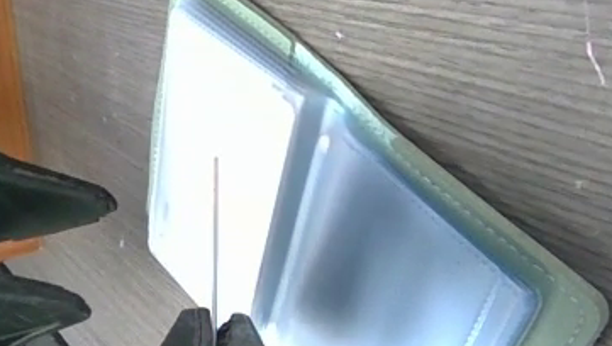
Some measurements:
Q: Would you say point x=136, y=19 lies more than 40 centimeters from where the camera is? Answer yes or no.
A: no
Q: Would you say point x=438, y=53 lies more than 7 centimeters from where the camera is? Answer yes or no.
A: yes
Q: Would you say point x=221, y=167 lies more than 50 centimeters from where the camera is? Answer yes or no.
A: no
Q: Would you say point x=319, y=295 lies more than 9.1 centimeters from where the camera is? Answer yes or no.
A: yes
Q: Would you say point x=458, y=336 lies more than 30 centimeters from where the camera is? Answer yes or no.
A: no
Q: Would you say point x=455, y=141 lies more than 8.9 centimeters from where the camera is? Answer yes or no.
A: yes
